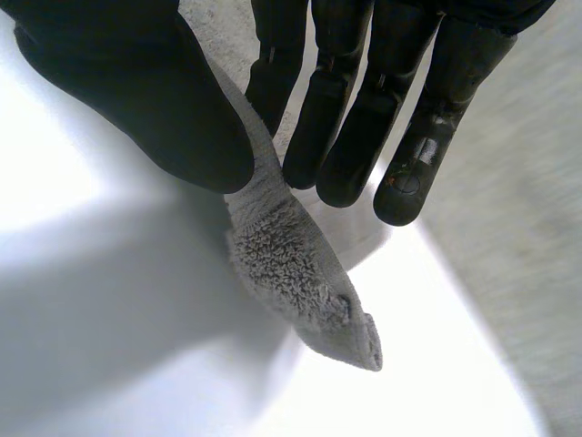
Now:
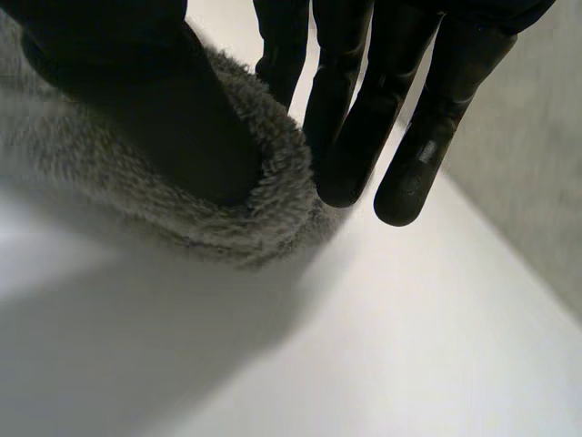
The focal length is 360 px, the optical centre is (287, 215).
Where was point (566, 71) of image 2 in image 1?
[546, 116]
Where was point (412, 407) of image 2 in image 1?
out of view
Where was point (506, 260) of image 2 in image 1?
[453, 308]
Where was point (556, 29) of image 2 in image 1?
[544, 69]
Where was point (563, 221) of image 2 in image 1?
[520, 273]
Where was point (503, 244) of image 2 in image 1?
[456, 287]
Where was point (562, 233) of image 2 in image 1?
[517, 285]
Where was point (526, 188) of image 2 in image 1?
[488, 232]
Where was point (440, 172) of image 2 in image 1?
hidden
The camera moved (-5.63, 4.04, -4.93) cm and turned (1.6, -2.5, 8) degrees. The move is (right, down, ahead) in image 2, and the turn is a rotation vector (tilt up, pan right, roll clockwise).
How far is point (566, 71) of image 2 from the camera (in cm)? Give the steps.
Same point in image 1: (546, 116)
Lens distortion: small
Corrected for the turn = (546, 116) rotated by (-1.6, 2.5, -8) degrees = (552, 87)
Parallax in y = 87 - 71 = 16 px
Pixels from centre = 87 - 215 = -128 px
Depth = (focal length × move down - pixels from centre × move ahead) / parallax = (360 × 4.04 - (-128) × (-4.93)) / 16 = (1454.4 - 631.04) / 16 = 823.36 / 16 = 51.5 cm
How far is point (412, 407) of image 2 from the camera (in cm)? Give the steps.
Same point in image 1: out of view, so can't triangulate
Depth ≈ 19.9 cm
